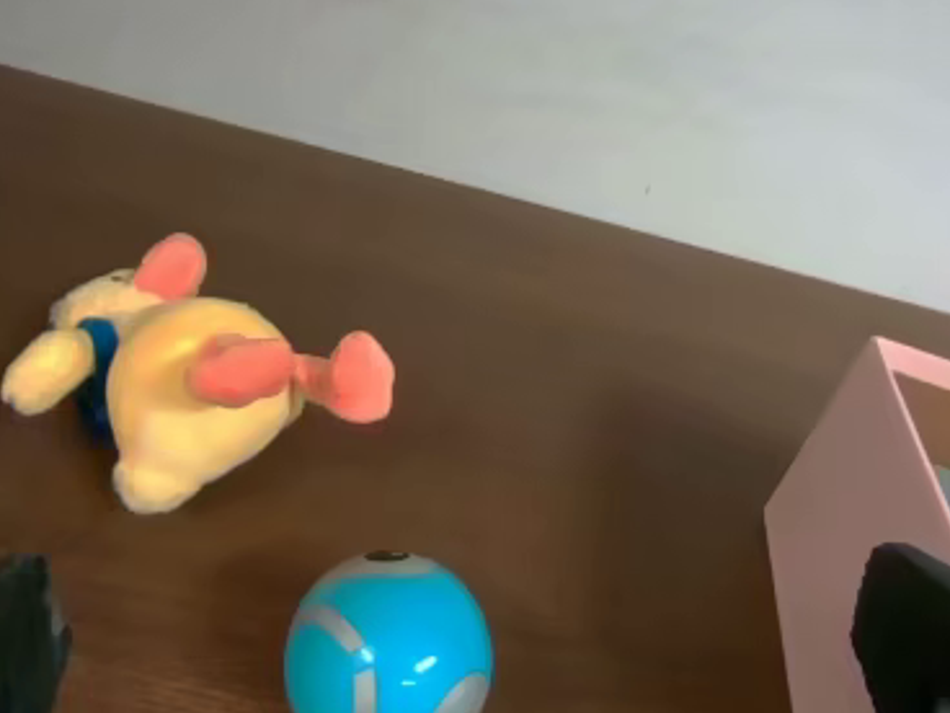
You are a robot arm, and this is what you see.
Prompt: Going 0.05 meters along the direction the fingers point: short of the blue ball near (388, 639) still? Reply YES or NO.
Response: YES.

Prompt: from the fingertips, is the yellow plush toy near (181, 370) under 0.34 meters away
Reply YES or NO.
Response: YES.

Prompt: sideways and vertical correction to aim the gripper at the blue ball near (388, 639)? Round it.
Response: Left by 0.02 meters, then down by 0.10 meters.

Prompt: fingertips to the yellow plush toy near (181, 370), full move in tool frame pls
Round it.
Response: Left by 0.09 meters, then down by 0.07 meters, then forward by 0.17 meters.

